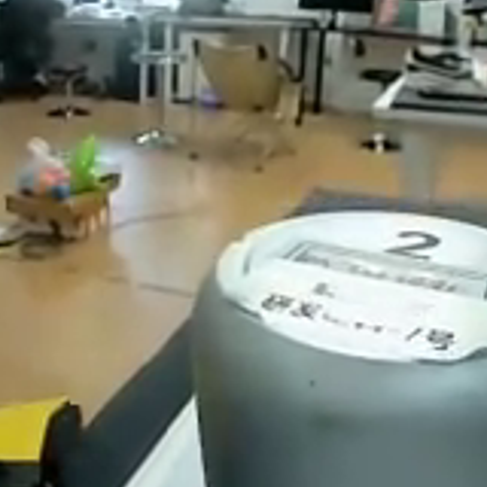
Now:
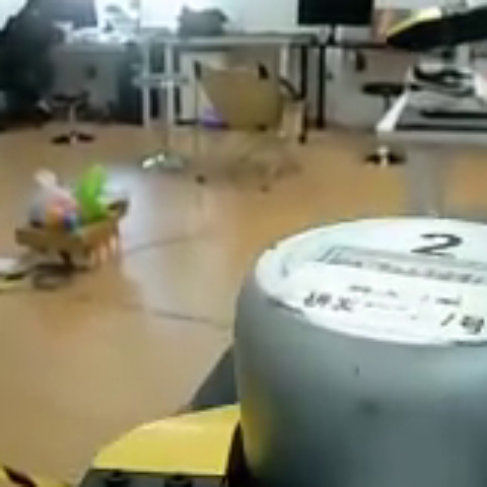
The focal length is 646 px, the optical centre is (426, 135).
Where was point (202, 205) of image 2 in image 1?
[194, 182]
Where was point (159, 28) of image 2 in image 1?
[160, 7]
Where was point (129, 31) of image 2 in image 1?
[130, 8]
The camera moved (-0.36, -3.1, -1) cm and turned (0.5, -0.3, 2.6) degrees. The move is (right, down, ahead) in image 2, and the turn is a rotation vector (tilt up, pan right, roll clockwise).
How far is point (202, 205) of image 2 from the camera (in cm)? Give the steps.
Match in image 1: (194, 182)
Lens distortion: too large to triangulate
Depth by eye ~ 320.8 cm
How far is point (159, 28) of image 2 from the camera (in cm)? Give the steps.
Match in image 1: (160, 7)
Lens distortion: too large to triangulate
Depth by eye ~ 491.5 cm
